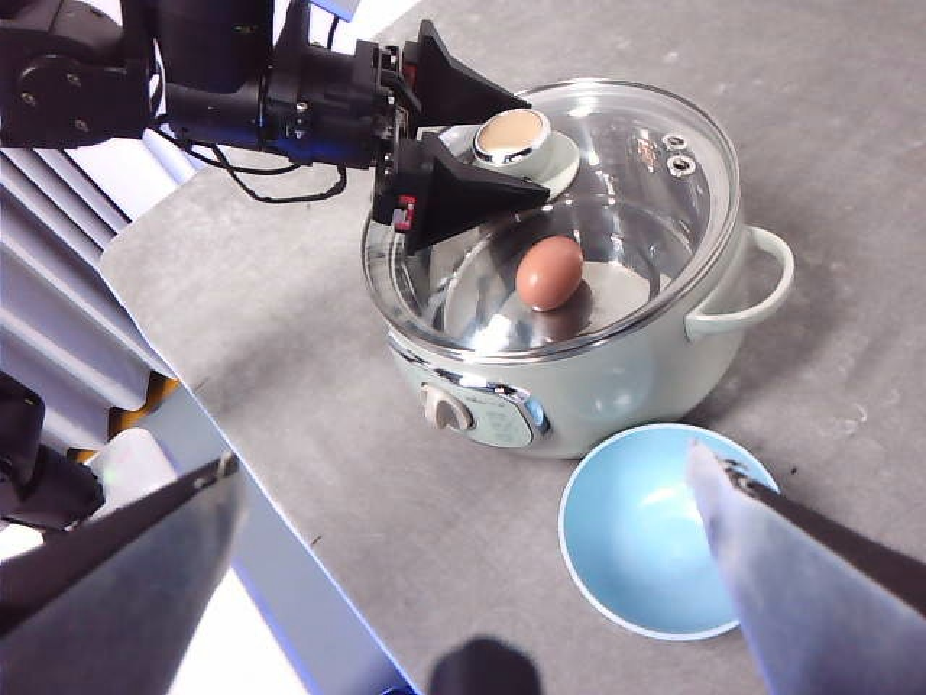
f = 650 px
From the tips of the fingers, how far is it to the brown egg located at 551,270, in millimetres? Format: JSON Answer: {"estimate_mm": 343}
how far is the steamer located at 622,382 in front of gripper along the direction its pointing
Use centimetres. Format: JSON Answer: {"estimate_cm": 22.1}
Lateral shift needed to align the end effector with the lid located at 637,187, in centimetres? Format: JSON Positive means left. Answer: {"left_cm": -11.6}
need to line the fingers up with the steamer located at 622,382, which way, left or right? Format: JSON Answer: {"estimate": "right"}
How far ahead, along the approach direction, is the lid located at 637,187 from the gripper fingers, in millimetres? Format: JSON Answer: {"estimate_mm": 354}
